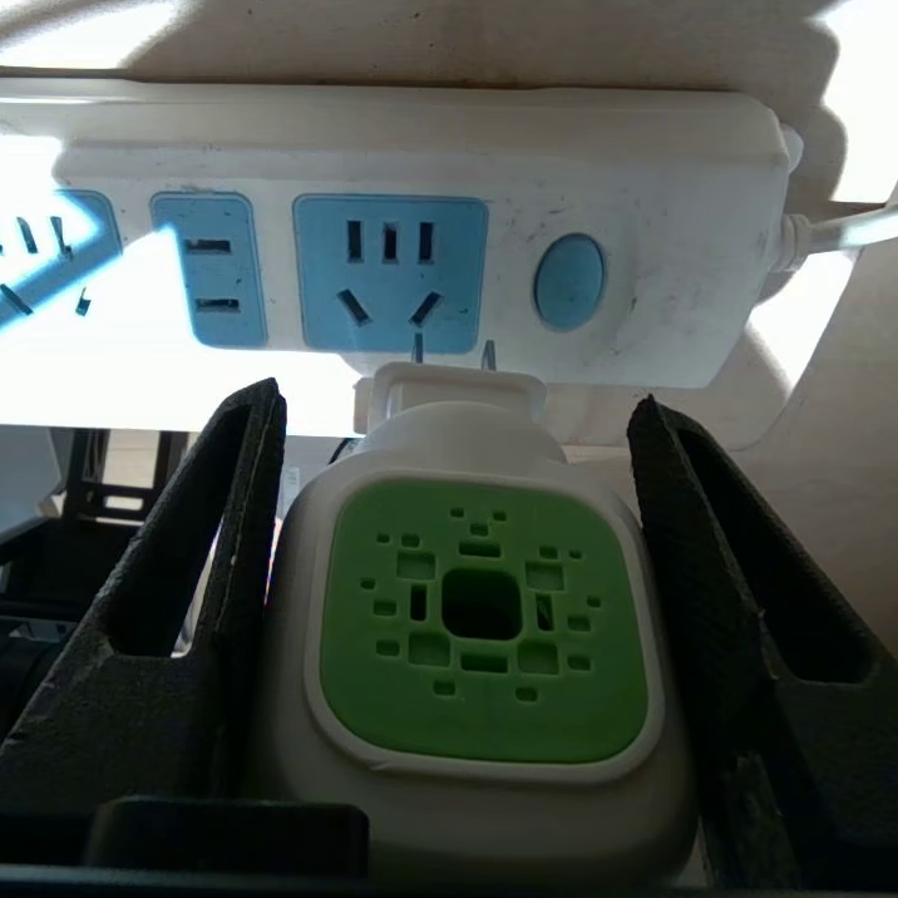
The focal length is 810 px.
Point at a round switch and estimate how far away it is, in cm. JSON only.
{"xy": [570, 280], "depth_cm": 15.1}
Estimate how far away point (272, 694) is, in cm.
7.9
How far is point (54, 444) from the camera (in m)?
1.034
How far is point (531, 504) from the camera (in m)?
0.093
